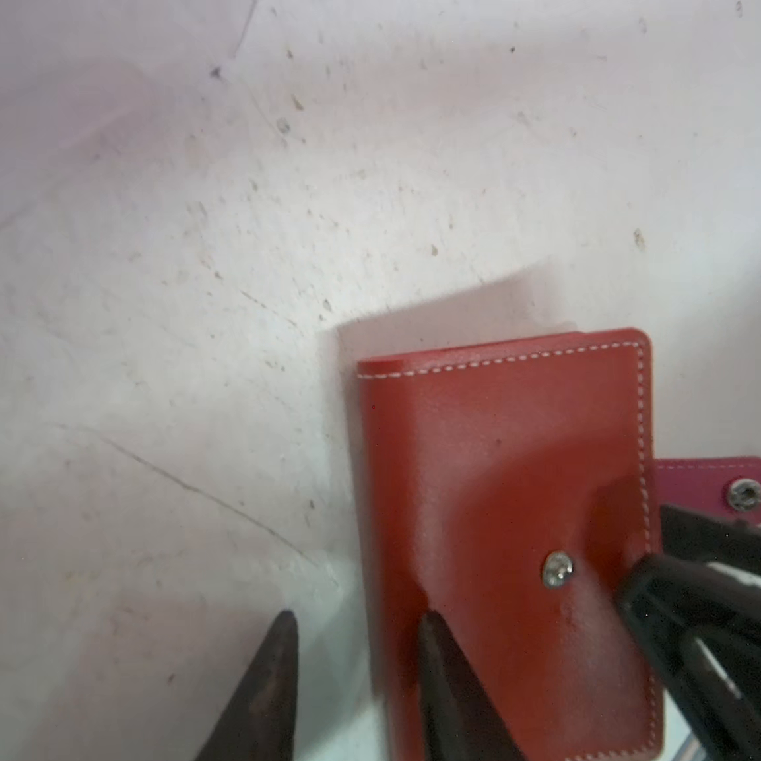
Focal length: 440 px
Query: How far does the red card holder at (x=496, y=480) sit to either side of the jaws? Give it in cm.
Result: It comes to 3.2 cm right.
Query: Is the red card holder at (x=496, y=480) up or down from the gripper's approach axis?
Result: You'd move up.
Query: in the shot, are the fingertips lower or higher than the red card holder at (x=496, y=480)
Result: The fingertips are lower in the shot.
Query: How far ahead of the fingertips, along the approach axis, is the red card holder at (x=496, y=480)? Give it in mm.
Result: 19 mm forward.
